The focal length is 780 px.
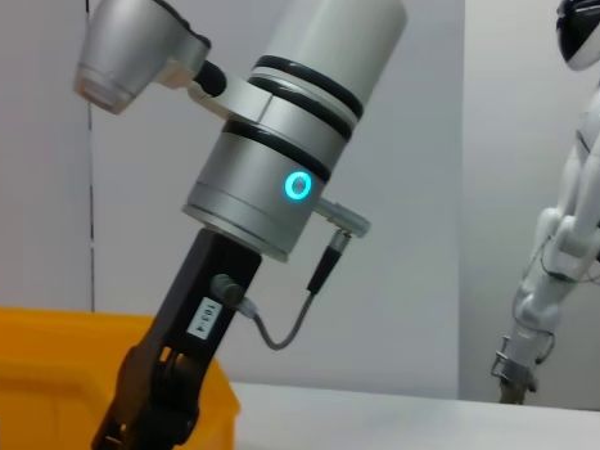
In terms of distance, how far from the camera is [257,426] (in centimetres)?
69.9

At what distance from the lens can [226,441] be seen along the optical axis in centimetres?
52.8

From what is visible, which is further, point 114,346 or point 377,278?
point 377,278

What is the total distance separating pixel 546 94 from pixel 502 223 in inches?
16.21

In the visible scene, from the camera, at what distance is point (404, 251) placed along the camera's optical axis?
0.80 m

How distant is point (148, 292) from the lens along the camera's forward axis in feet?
2.86

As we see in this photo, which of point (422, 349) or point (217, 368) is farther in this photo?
point (422, 349)

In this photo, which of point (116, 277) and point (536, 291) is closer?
point (116, 277)

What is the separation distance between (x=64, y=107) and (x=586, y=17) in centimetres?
150.3

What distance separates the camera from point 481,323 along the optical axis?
253.9cm

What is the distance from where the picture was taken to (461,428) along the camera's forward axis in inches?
27.41

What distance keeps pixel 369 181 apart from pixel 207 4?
25.7cm

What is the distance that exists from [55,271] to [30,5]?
0.893ft

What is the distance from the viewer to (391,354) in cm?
81.4

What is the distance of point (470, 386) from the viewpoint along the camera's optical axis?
2574mm

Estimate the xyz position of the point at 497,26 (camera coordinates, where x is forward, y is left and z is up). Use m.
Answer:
(2.447, -0.603, 0.608)

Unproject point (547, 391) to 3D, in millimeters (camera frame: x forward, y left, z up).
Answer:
(2316, -714, -481)

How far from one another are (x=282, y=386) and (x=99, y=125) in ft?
1.16

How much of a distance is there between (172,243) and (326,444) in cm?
30.9

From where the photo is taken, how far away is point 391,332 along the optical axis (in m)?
0.81

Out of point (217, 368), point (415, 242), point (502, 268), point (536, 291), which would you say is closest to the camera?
point (217, 368)

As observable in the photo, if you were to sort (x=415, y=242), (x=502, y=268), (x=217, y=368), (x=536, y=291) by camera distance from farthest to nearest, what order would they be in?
(x=502, y=268), (x=536, y=291), (x=415, y=242), (x=217, y=368)

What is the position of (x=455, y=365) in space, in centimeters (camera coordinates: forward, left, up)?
(80.1, -15.6, -14.2)
